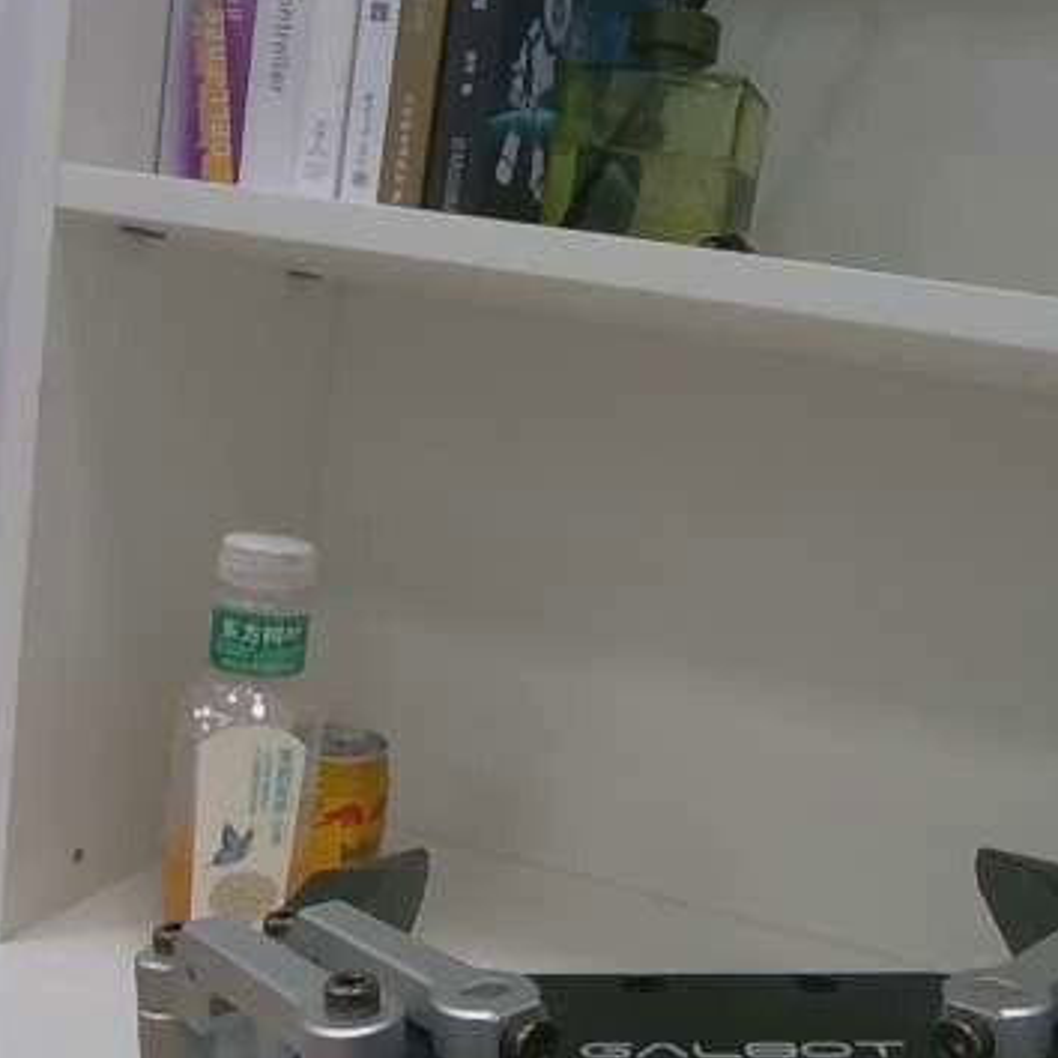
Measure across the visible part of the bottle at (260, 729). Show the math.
Physical size ≈ 5.7 cm
Edge pixels: (178, 723), (315, 733)
Size in the image = √((315 − 178)² + (733 − 723)²) = 137 px
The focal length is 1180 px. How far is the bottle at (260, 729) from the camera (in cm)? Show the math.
Depth = focal length × physical size ÷ size in the image = 1180 × 5.7 ÷ 137 = 49.1 cm
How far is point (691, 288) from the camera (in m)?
0.417
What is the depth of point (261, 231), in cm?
45.8
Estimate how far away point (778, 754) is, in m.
0.675
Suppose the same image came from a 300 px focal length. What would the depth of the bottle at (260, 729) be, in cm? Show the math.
Depth = focal length × physical size ÷ size in the image = 300 × 5.7 ÷ 137 = 12.5 cm
